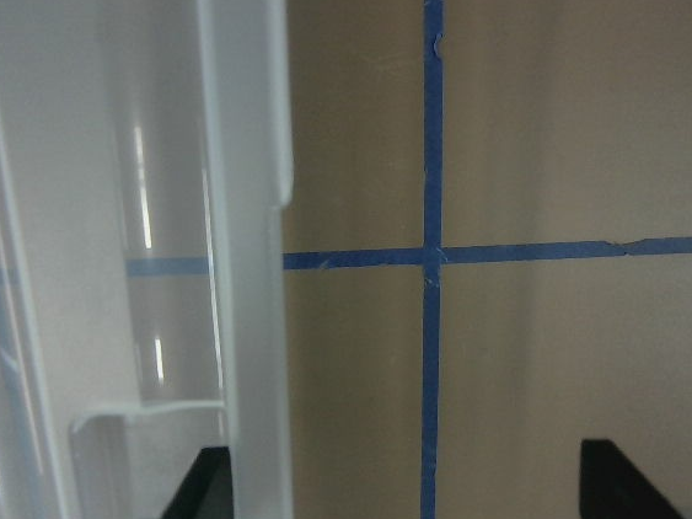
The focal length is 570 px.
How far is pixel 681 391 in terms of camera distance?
36.3 centimetres

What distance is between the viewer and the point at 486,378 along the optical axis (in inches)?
13.93

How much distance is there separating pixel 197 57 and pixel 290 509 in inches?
11.11

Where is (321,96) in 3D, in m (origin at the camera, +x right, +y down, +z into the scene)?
(-0.013, -0.086, 0.300)

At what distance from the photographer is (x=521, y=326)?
345 millimetres

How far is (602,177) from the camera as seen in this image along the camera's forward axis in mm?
320

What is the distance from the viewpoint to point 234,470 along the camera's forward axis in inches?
14.38

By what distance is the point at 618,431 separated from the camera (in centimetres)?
37.0

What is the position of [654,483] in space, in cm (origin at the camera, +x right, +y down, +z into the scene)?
(20.9, 15.2, 38.4)

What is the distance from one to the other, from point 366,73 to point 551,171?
0.12 m

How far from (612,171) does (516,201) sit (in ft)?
0.18

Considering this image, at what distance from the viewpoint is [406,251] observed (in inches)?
12.90

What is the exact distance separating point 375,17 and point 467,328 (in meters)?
0.18

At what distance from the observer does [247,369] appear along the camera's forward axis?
34.5 centimetres

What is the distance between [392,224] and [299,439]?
149 millimetres

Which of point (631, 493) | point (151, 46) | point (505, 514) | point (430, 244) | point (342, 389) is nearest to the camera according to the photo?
point (631, 493)

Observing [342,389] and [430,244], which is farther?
[342,389]

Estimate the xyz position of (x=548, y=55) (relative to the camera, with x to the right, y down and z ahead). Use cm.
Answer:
(10.8, -10.8, 29.9)

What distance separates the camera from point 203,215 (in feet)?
1.04

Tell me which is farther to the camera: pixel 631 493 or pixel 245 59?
pixel 245 59

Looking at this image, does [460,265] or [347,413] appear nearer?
[460,265]

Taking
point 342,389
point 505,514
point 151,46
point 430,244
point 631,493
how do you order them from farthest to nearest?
1. point 505,514
2. point 342,389
3. point 430,244
4. point 151,46
5. point 631,493

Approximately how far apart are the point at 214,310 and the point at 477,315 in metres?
0.15
